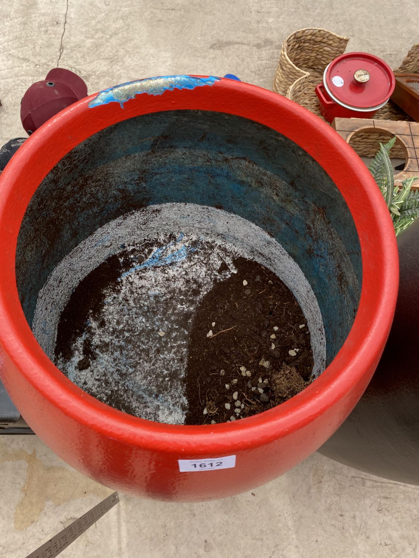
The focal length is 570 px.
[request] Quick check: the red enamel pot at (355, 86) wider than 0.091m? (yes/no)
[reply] yes
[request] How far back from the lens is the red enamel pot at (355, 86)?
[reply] roughly 1.56m
